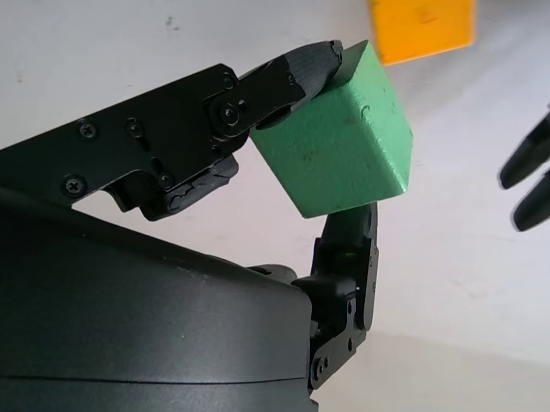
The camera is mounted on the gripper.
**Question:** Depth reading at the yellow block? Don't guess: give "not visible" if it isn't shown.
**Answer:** about 18.7 centimeters

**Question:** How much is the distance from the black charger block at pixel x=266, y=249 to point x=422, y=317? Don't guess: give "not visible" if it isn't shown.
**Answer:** not visible

